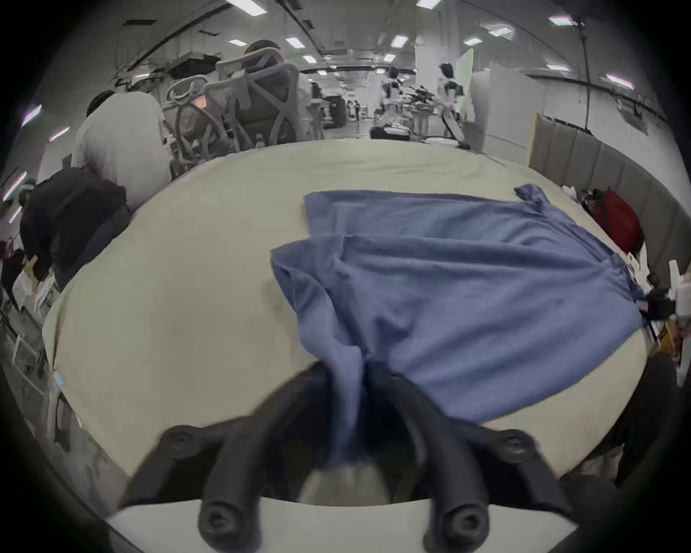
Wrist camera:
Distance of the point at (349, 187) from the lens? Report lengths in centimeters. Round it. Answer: 38
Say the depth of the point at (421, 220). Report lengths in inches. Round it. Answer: 10
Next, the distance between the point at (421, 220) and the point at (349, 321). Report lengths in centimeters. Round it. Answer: 19
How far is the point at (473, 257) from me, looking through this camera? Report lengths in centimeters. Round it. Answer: 21
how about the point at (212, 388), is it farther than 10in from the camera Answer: no
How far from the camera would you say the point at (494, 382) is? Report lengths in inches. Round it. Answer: 5
